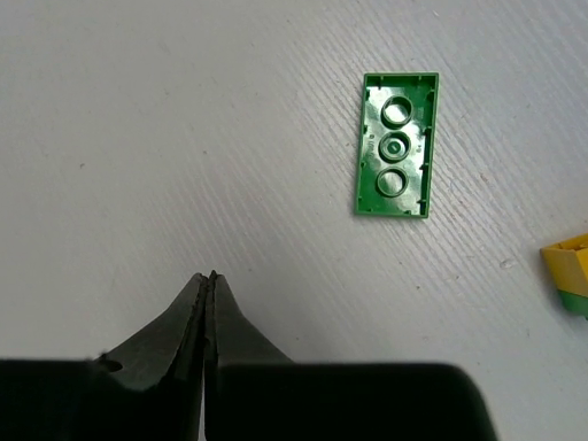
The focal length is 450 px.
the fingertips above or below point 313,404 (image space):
Above.
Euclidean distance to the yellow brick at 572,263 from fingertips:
142 millimeters.
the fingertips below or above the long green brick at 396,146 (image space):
Below.
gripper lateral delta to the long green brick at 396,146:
83 millimeters to the right.
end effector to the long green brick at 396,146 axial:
81 millimeters.
